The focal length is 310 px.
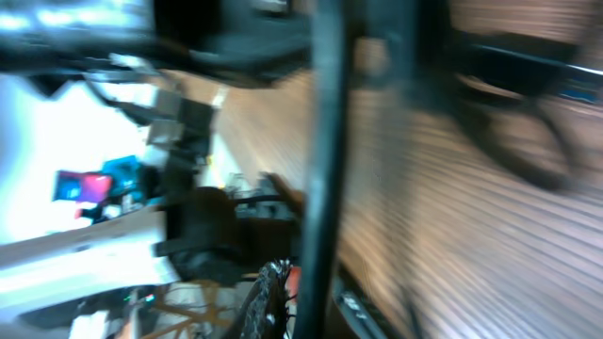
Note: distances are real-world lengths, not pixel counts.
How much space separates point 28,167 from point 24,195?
1.023 ft

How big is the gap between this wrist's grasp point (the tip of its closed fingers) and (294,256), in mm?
255

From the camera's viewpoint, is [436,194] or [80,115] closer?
[436,194]

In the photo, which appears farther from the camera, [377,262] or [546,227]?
[377,262]

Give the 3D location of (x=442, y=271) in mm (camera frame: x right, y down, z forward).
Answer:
(111, 80, 235)

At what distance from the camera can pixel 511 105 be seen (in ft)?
0.706

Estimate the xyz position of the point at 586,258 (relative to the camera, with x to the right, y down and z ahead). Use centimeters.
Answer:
(16.0, 5.1, 16.9)

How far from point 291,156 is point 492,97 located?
280mm

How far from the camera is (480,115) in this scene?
0.233 meters

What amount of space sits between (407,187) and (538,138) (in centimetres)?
10.4

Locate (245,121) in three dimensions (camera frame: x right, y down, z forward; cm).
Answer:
(-11.2, -9.6, 63.8)

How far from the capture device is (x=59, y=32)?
4.61 inches

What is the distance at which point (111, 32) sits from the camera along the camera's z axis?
0.367 ft

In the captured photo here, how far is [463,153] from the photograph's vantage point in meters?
0.238

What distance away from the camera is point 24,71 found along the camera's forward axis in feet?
0.456

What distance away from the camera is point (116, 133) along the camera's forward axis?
308.0 centimetres

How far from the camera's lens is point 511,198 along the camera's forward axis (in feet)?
0.673

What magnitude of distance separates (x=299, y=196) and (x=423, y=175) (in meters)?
0.192

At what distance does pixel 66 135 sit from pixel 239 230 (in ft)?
11.212

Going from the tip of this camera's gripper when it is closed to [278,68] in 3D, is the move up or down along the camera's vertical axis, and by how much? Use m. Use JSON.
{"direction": "up", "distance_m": 0.073}

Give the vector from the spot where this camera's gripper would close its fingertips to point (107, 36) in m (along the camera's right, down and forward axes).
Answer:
(-0.071, -0.084, 0.019)

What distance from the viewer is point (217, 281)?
301 mm

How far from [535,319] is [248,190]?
1.489 feet

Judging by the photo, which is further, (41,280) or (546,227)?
(41,280)

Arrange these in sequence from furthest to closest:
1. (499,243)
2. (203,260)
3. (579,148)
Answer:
(203,260), (499,243), (579,148)

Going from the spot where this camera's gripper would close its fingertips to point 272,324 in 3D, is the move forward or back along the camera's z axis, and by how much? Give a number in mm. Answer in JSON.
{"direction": "back", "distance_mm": 34}

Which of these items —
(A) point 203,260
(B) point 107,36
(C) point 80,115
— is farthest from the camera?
(C) point 80,115
